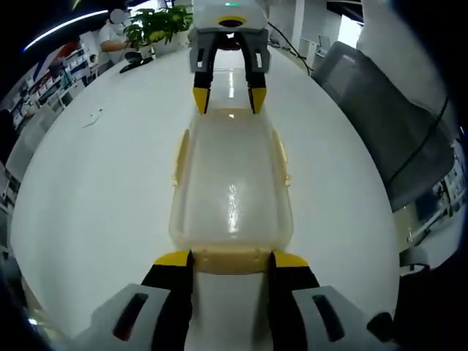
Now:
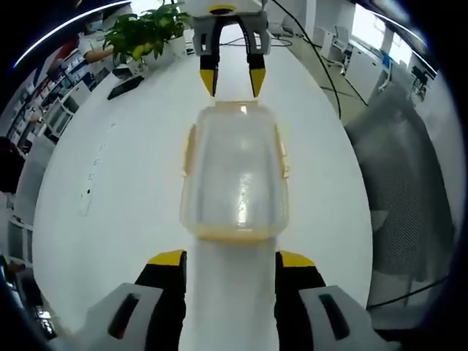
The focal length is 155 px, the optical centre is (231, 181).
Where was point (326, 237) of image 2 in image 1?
[307, 110]
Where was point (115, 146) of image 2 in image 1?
[132, 85]
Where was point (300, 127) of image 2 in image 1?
[275, 70]
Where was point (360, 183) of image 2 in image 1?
[327, 96]
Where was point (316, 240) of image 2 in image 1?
[299, 109]
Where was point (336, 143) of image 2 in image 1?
[304, 79]
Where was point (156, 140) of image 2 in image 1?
[170, 76]
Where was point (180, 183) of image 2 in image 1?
[190, 86]
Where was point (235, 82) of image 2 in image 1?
[228, 55]
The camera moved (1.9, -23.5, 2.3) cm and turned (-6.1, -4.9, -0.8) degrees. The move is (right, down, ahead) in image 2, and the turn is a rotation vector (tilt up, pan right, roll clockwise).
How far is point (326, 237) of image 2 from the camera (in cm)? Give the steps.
In image 1: (307, 110)
Lens distortion: too large to triangulate
Depth ≈ 18.7 cm
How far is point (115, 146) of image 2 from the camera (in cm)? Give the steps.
In image 1: (132, 85)
Lens distortion: too large to triangulate
Depth ≈ 28.9 cm
